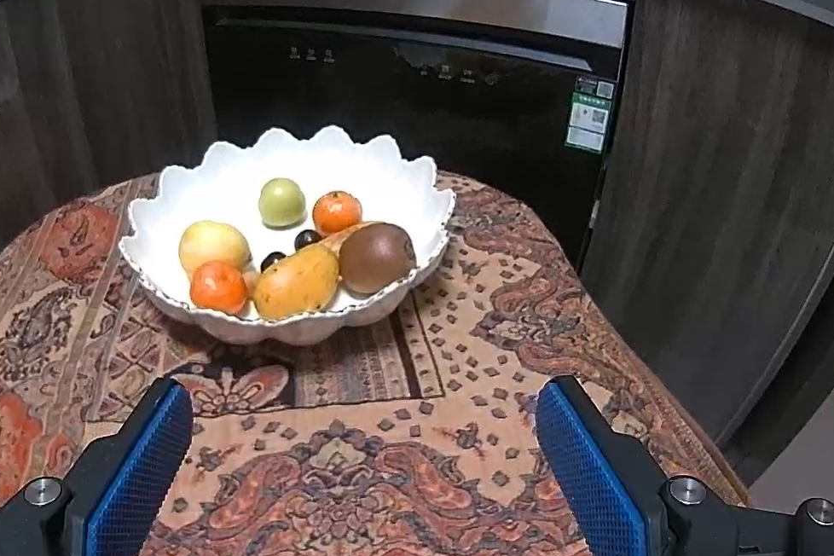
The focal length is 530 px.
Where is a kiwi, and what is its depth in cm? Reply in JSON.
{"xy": [377, 254], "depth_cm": 40.6}
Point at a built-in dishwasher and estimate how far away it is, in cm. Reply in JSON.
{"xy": [495, 81], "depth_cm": 57.4}
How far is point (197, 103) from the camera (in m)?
0.819
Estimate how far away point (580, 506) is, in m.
0.087
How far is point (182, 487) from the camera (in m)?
0.294
